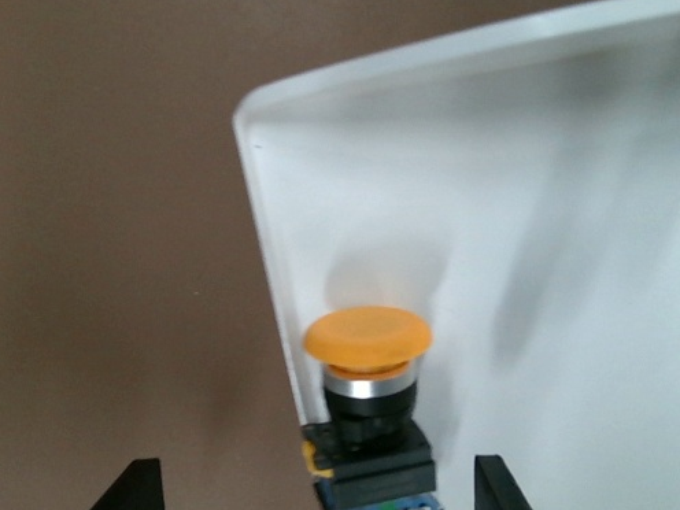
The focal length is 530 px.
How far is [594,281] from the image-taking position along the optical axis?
194 millimetres

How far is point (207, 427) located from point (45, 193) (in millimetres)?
214

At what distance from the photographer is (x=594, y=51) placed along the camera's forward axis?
16.0 centimetres

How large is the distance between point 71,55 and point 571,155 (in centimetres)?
33.1

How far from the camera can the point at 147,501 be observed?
0.14m

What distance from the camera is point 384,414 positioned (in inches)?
6.17

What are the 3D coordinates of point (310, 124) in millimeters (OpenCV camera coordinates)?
(-9, -39, 162)

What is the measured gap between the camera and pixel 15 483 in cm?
44.0

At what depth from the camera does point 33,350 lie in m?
0.41

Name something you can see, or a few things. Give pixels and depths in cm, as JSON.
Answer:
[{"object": "yellow button", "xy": [370, 416], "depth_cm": 15.6}]

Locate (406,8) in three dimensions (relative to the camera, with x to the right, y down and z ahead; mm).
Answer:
(44, -163, 355)

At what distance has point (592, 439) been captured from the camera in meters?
0.21

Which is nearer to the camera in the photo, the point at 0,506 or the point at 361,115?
the point at 361,115

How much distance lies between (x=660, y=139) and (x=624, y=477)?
0.447 ft

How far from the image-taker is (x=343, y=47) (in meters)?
0.36

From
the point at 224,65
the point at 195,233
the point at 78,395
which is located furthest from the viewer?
the point at 78,395

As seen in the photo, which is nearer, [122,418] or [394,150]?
[394,150]

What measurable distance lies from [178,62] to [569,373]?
31.0 cm
